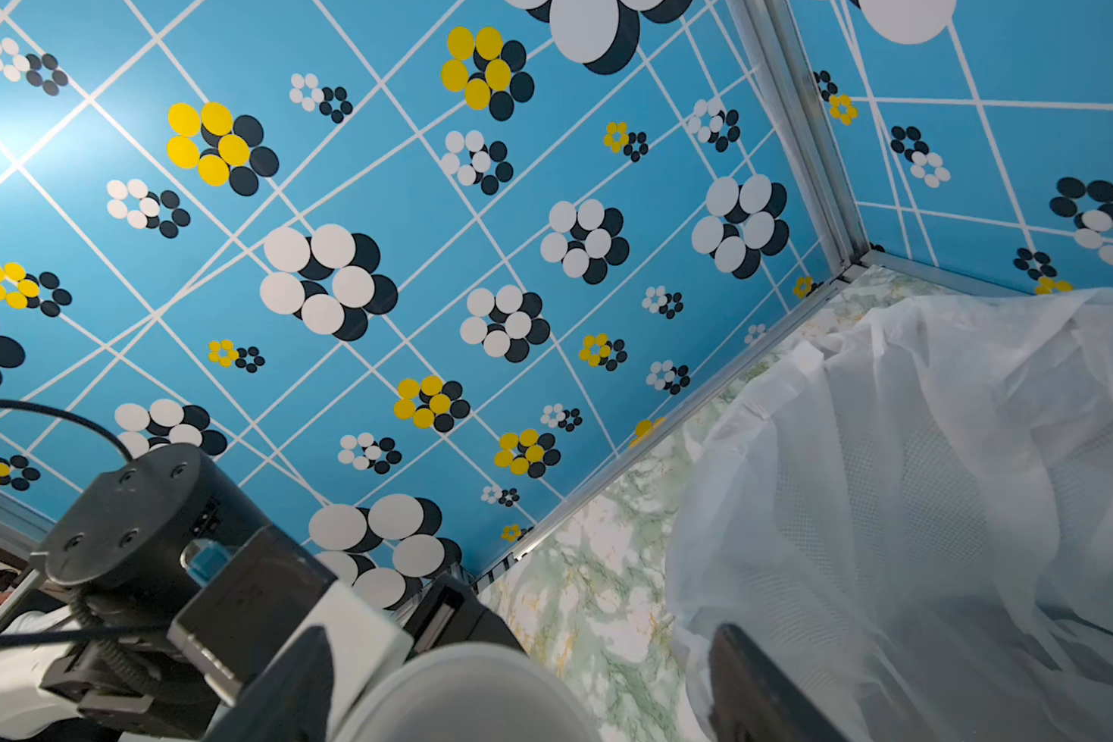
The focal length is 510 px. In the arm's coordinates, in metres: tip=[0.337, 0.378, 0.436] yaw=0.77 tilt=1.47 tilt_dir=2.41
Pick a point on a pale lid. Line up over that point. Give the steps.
Pale lid: at (460, 731)
Going straight down, the gripper lands at: (510, 654)
Offset right in the image ≈ -0.011 m
Offset up in the image ≈ -0.009 m
Image right, in the arm's axes = (cos(yaw), sin(yaw)) = (cos(0.77), sin(0.77)) = (0.718, 0.696)
Image up, in the arm's axes = (-sin(yaw), cos(yaw)) = (-0.696, 0.718)
Move = offset right × image right + offset up × image up = -0.011 × (0.718, 0.696) + (-0.009) × (-0.696, 0.718) = (-0.002, -0.014) m
Target = tip + move = (0.337, 0.378) + (-0.002, -0.014) = (0.335, 0.364) m
Length of the move = √((-0.002)² + (-0.014)²) = 0.014 m
Already lined up (within 0.02 m)? 0.014 < 0.02, so yes
